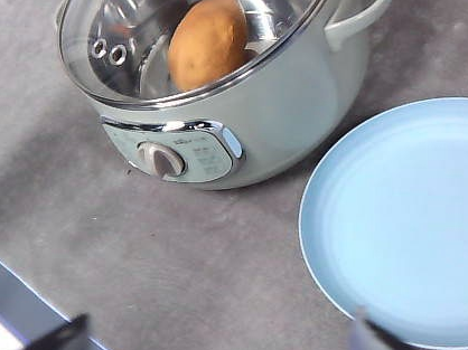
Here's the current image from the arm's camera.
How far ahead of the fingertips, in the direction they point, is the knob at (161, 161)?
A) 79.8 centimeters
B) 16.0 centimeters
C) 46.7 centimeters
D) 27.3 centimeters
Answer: D) 27.3 centimeters
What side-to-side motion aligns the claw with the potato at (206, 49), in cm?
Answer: 1.2 centimeters left
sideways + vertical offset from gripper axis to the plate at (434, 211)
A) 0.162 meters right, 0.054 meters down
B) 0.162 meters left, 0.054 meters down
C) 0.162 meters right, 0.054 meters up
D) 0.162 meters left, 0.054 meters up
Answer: A) 0.162 meters right, 0.054 meters down
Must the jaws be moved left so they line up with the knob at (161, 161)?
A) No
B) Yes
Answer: B) Yes
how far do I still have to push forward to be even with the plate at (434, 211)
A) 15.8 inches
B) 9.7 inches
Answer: B) 9.7 inches
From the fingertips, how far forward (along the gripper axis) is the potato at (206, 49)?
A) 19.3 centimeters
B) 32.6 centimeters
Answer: B) 32.6 centimeters
